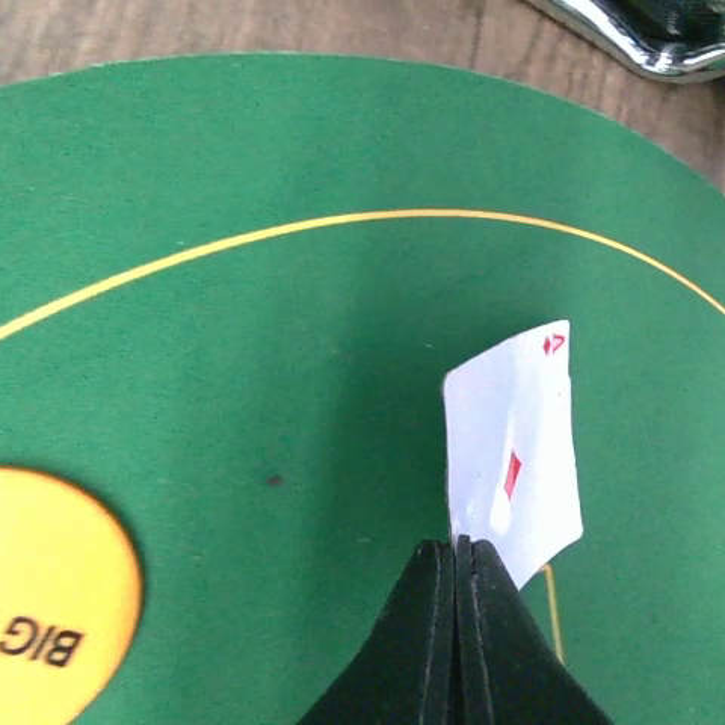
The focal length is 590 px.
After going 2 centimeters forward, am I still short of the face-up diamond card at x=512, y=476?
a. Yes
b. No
a

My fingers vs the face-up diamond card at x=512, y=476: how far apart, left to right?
1.4 centimeters to the right.

